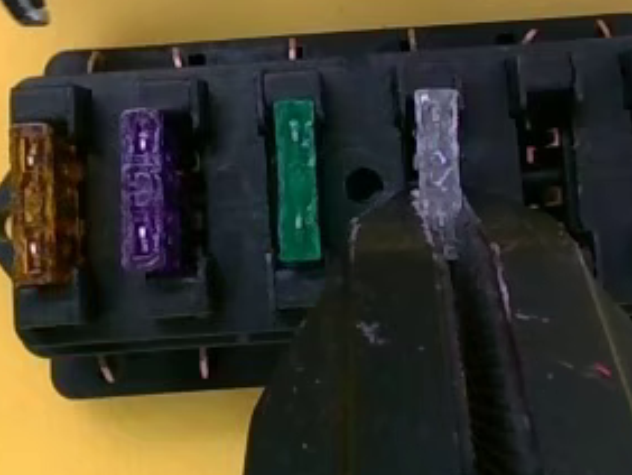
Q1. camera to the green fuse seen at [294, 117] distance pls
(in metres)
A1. Roughly 0.108 m from the viewpoint.

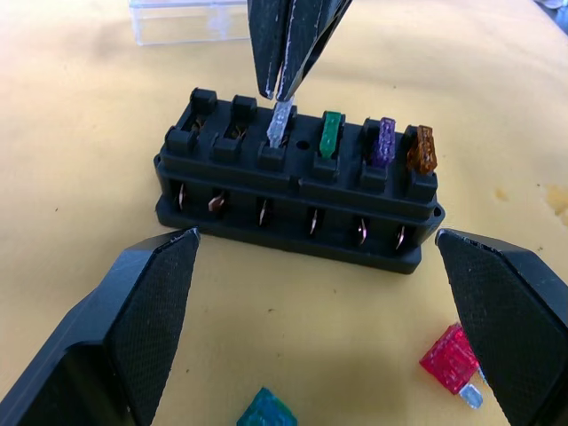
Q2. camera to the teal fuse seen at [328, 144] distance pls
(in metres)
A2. Roughly 0.111 m from the viewpoint.

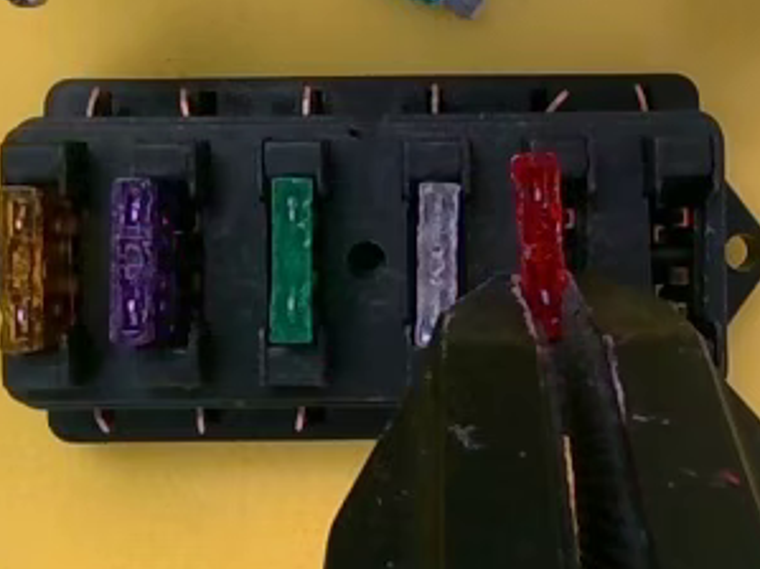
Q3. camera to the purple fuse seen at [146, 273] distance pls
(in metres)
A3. Roughly 0.126 m from the viewpoint.

